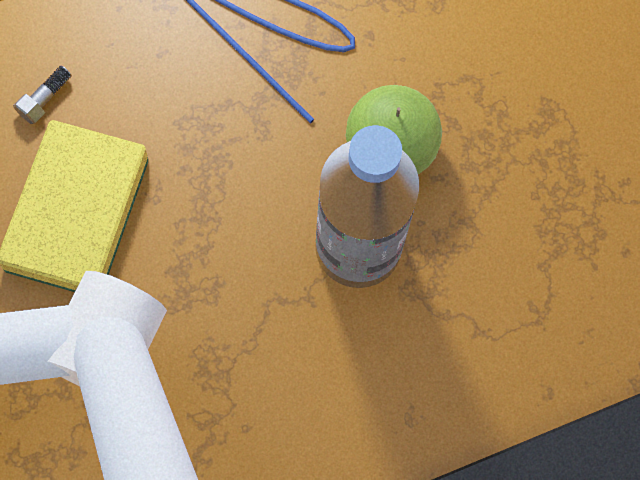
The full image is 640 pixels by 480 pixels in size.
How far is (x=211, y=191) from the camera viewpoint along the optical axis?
892 millimetres

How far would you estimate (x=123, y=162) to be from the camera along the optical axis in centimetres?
87.0

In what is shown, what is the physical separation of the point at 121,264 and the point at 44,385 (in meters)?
0.098

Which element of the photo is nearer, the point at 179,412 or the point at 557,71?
the point at 179,412

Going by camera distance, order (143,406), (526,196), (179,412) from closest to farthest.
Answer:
(143,406) < (179,412) < (526,196)

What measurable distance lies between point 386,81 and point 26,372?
1.146 ft

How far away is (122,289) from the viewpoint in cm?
73.8

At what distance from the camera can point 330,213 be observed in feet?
2.498

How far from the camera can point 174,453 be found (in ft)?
1.958

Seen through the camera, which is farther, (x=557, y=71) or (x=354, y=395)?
(x=557, y=71)

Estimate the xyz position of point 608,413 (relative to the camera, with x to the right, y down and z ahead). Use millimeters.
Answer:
(192, 115, 837)

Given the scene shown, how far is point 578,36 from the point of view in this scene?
93.9 cm

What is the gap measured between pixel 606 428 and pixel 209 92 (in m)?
0.366

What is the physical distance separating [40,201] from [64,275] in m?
0.056

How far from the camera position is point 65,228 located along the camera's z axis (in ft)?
2.801

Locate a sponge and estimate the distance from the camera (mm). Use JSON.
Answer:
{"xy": [73, 206], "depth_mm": 859}

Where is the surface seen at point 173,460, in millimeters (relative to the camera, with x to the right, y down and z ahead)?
(-69, 103, 589)

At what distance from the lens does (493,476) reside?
2.696 feet
